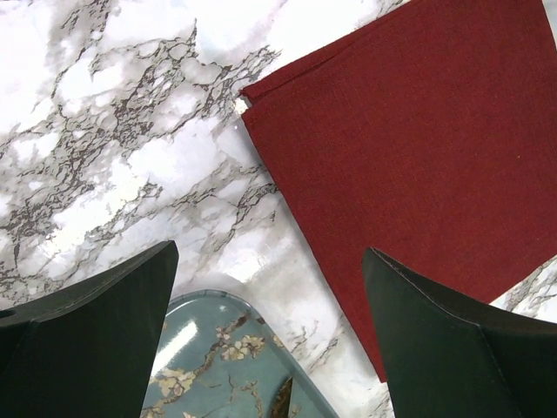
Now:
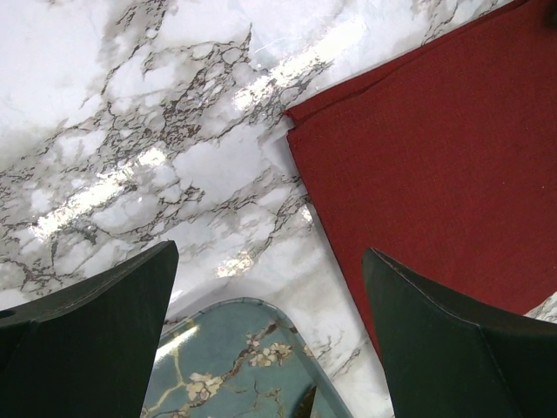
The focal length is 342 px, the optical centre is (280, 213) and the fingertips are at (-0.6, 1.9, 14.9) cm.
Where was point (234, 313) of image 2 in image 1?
[200, 307]
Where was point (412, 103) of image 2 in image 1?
[370, 79]
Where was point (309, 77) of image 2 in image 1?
[259, 68]
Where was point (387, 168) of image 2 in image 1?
[350, 147]
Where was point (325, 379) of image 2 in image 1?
[300, 371]
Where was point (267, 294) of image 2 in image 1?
[234, 287]
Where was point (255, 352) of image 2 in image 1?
[226, 345]
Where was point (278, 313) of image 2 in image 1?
[243, 305]
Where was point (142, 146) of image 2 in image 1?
[96, 146]
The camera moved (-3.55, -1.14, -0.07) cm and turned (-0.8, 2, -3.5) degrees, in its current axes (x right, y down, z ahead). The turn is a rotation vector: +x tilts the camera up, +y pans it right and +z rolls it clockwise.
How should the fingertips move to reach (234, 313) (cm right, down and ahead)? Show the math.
Match in image 1: (200, 307)
Lens distortion: small
Corrected for the turn = (200, 307) rotated by (0.8, -2, 3.5) degrees = (182, 297)
Shift in x = 182 - 234 = -52 px
Pixels from centre = 182 - 280 = -98 px
Depth = (focal length * move right - pixels from centre * move ahead) / shift = (342 * (-3.55) - (-98) * (-0.07)) / (-52) = (-1214.1 - 6.86) / (-52) = -1220.96 / (-52) = 23.5 cm
Right of the camera = (x - centre x) * depth / focal length = (234 - 280) * 23.5 / 342 = -3.2 cm
Down from the camera = (y - centre y) * depth / focal length = (313 - 213) * 23.5 / 342 = 6.9 cm
Offset = (right, down, depth) - fingertips = (-3.2, 6.9, 23.5) - (-0.6, 1.9, 14.9) = (-2.6, 5.0, 8.6) cm
Would closing now pinch that exact spot? no
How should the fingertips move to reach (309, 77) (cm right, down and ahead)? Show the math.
Match in image 1: (259, 68)
Lens distortion: small
Corrected for the turn = (259, 68) rotated by (0.8, -2, 3.5) degrees = (256, 61)
Shift in x = 256 - 309 = -53 px
Pixels from centre = 256 - 280 = -24 px
Depth = (focal length * move right - pixels from centre * move ahead) / shift = (342 * (-3.55) - (-24) * (-0.07)) / (-53) = (-1214.1 - 1.68) / (-53) = -1215.78 / (-53) = 22.9 cm
Right of the camera = (x - centre x) * depth / focal length = (309 - 280) * 22.9 / 342 = 1.9 cm
Down from the camera = (y - centre y) * depth / focal length = (77 - 213) * 22.9 / 342 = -9.1 cm
Offset = (right, down, depth) - fingertips = (1.9, -9.1, 22.9) - (-0.6, 1.9, 14.9) = (2.5, -11.0, 8.0) cm
Would closing now pinch that exact spot? no
